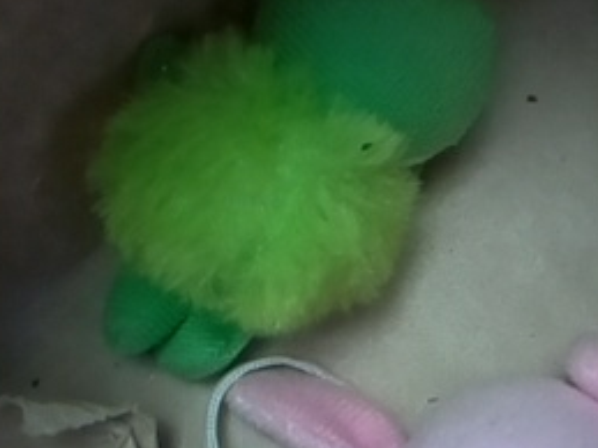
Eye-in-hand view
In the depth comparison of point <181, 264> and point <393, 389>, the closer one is point <181, 264>.
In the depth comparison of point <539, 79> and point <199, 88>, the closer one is point <199, 88>.
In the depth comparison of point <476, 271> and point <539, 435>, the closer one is point <539, 435>.
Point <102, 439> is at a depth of 115 millimeters.
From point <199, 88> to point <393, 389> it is 54 millimeters.
